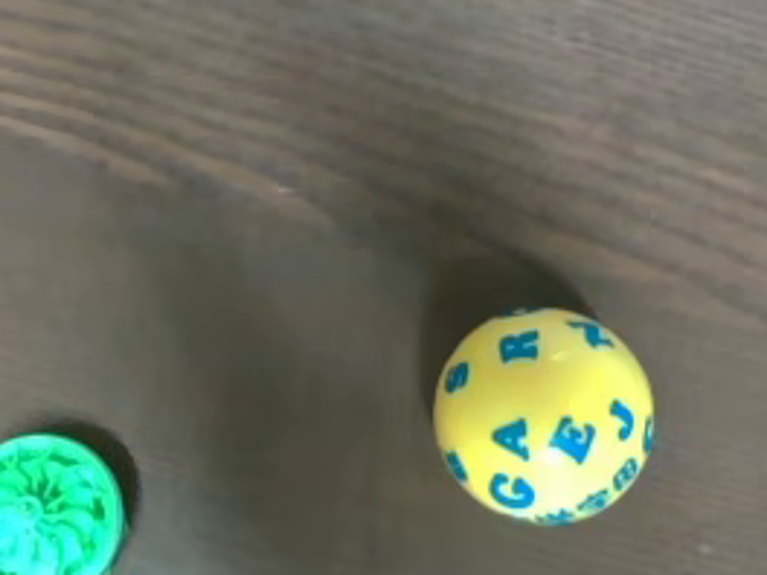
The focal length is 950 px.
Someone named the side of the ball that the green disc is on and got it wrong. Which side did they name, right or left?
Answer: right
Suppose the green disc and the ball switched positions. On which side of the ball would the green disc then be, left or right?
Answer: right
